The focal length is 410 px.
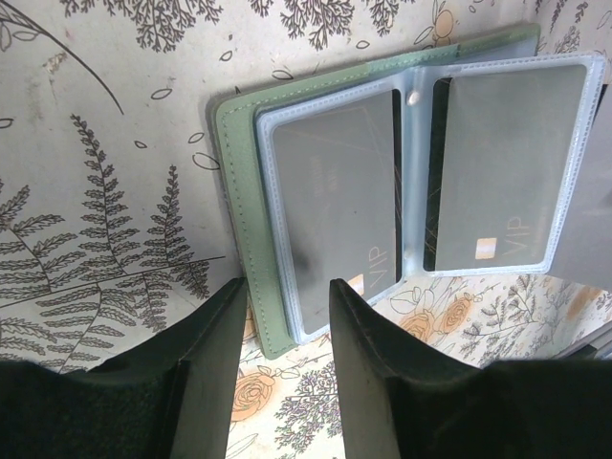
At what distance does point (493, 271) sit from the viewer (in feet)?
0.625

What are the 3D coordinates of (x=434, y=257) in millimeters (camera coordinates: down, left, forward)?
(13, -58, 189)

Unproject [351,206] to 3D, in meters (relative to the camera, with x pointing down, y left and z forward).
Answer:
(-0.009, -0.017, 0.153)

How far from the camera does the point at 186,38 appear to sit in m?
0.107

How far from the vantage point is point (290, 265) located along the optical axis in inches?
5.79

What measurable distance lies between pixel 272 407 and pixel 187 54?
0.505ft

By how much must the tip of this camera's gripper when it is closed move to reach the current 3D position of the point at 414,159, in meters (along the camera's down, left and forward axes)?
(-0.048, -0.050, 0.016)

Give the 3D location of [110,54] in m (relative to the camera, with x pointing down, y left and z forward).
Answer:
(-0.043, 0.048, 0.098)

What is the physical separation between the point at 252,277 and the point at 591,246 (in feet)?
0.478

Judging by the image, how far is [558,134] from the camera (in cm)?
15.4

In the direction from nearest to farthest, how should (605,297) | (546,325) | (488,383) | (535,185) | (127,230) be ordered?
(488,383), (127,230), (535,185), (546,325), (605,297)

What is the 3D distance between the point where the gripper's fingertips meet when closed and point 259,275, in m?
0.011

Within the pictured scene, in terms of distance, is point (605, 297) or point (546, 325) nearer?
point (546, 325)

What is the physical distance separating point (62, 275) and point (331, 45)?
4.21 inches

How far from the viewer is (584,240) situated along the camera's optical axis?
0.179 m

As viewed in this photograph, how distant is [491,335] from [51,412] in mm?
321

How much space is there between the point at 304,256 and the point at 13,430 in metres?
0.121

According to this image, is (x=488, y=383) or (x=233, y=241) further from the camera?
(x=233, y=241)

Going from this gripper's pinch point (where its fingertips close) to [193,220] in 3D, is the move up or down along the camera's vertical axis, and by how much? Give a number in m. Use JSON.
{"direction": "up", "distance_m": 0.023}

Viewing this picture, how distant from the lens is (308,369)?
0.636ft

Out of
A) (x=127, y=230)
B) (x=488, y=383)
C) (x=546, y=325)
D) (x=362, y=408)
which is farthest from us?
(x=546, y=325)

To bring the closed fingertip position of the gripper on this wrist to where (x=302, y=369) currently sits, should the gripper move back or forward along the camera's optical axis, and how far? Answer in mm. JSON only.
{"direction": "forward", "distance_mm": 43}

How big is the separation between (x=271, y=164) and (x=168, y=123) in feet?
0.106

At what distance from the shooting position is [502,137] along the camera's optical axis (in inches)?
6.17

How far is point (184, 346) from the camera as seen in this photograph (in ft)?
0.275

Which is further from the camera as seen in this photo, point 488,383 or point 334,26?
point 334,26

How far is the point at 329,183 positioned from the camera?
14.3 centimetres
